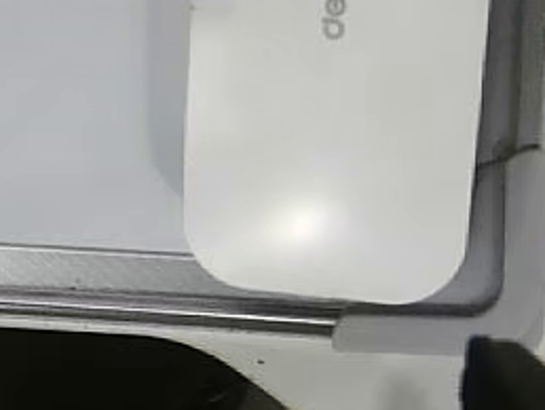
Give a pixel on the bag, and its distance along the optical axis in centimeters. I can't see the bag here.
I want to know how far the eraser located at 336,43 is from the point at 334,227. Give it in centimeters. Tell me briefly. The eraser located at 336,43 and the point at 334,227 sit about 3.9 centimetres from each other.
